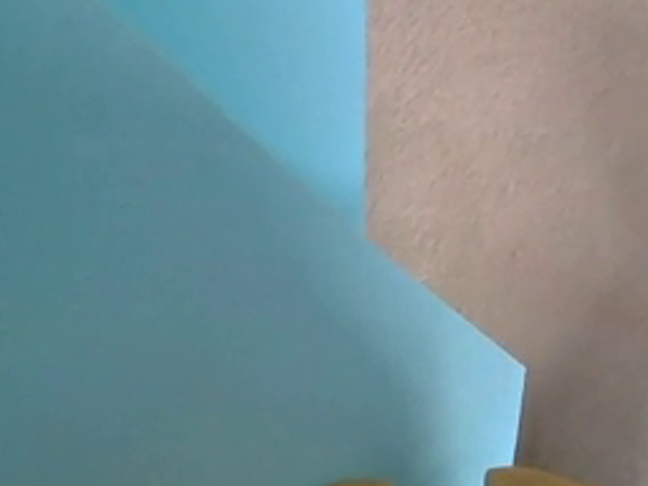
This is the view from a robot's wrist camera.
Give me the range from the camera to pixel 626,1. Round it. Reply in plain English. The camera is separated from pixel 626,1 by 6 inches.
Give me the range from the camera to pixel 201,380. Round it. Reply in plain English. The camera is separated from pixel 201,380 by 3 inches.
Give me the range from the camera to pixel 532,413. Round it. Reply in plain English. The camera is separated from pixel 532,413 by 7 inches.
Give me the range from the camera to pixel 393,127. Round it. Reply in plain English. The camera is separated from pixel 393,127 by 4 inches.
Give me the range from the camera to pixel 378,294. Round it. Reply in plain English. The camera is separated from pixel 378,294 by 4 inches.
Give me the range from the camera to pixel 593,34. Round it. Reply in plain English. The camera is separated from pixel 593,34 by 6 inches.
